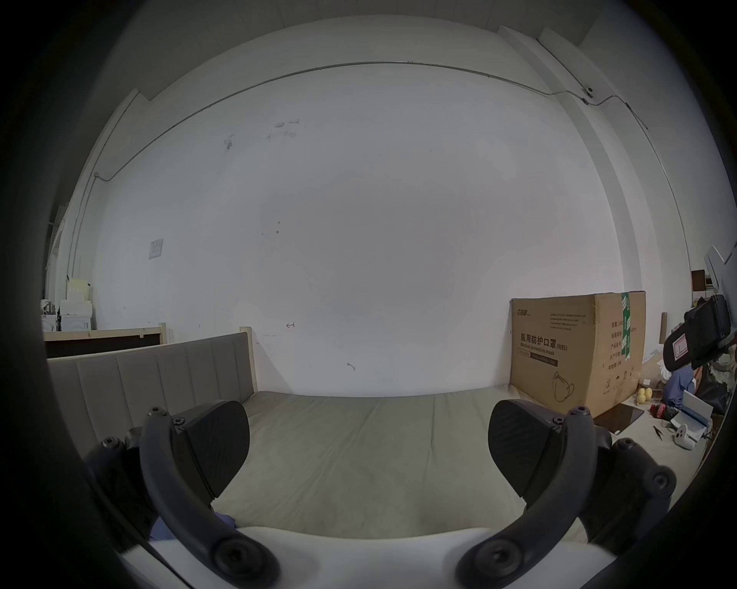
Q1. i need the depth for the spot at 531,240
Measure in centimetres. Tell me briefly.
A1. Looking through the camera, the spot at 531,240 is about 106.8cm away.

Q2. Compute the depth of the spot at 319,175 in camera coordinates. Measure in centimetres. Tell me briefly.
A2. The spot at 319,175 sits 118.3cm from the camera.

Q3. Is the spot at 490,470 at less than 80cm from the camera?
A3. yes

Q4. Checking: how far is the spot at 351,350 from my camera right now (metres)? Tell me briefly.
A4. The distance from the camera to the spot at 351,350 is 1.118m.

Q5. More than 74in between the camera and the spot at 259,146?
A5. no

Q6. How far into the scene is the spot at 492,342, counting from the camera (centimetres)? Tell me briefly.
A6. The distance between the lens and the spot at 492,342 is 106.9cm.

